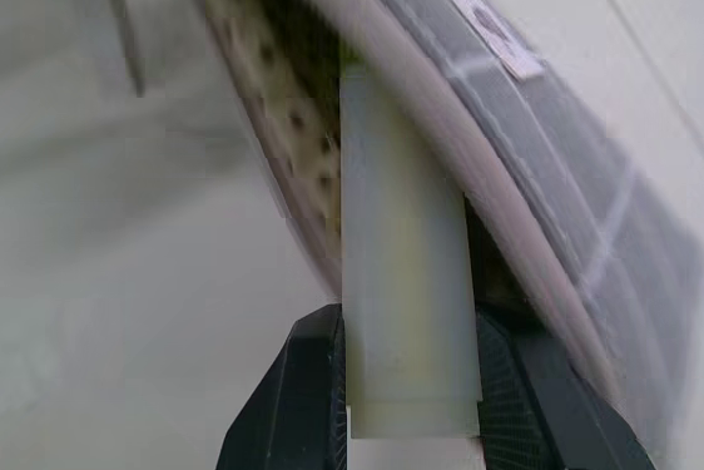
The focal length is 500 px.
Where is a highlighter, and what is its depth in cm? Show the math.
Position in the image: (406, 303)
Opposite edges: (341, 242), (468, 236)
Span in the image = √((468 - 341)² + (242 - 236)²) = 127 px
Actual span ≈ 2.2 cm
Distance = focal length · actual span / span in the image = 500 · 2.2 / 127 = 8.7 cm
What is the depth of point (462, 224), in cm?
8.7
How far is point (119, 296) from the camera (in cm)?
12.5
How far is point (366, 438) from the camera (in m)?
0.080
